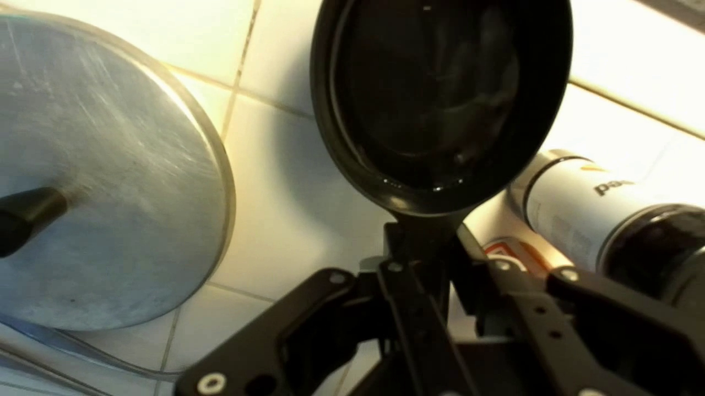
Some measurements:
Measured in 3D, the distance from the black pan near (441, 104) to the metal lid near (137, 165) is 14cm.
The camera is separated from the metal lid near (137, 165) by 18cm.
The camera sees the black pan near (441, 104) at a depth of 17cm.
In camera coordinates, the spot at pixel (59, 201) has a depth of 18cm.
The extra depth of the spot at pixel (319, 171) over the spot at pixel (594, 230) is 6cm.
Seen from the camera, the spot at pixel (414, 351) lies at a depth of 8cm.
